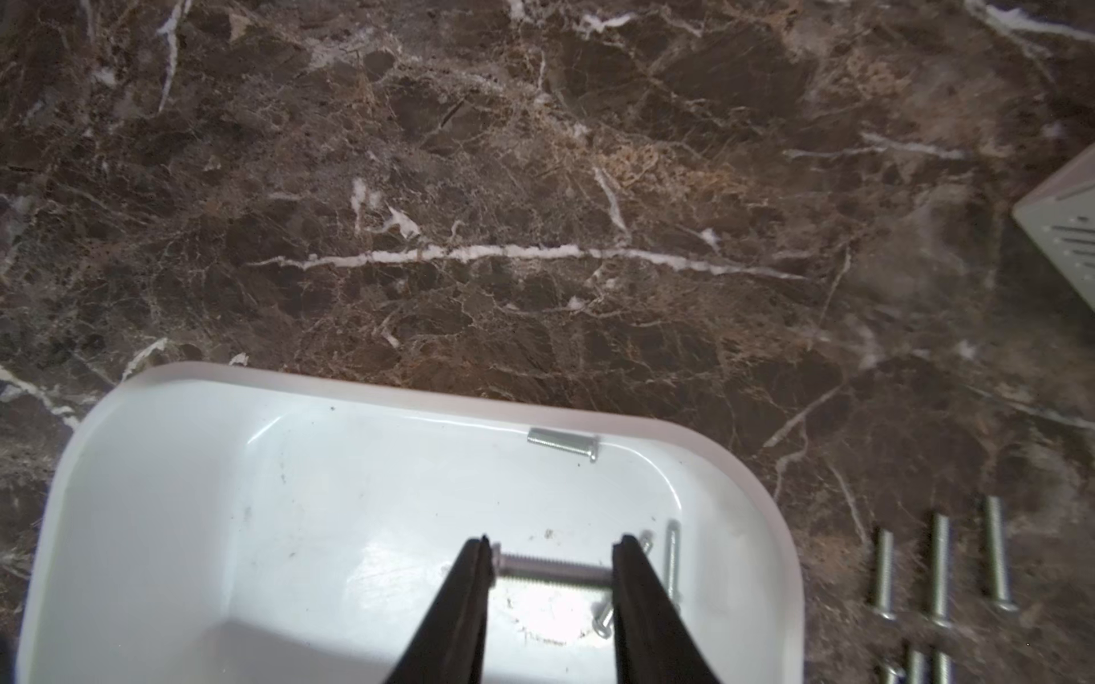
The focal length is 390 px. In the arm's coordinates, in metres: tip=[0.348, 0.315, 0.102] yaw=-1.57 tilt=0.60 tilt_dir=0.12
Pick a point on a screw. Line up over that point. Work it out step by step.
Screw: at (994, 511)
Going straight down, the gripper lands at: (559, 485)
Error right in the image ≈ 0.190 m
Error up in the image ≈ -0.006 m
Image right, in the arm's axes = (cos(yaw), sin(yaw)) = (cos(-1.57), sin(-1.57)) = (0.001, -1.000)
Image up, in the arm's axes = (-sin(yaw), cos(yaw)) = (1.000, 0.001)
Move = error right × image right + error up × image up = 0.190 × (0.001, -1.000) + (-0.006) × (1.000, 0.001) = (-0.006, -0.190) m
Target = tip + move = (0.348, 0.315) + (-0.006, -0.190) = (0.342, 0.125) m
Length of the move = √((-0.006)² + (-0.190)²) = 0.190 m
Lined up before moving (within 0.02 m)? 0.190 ≥ 0.02, so no
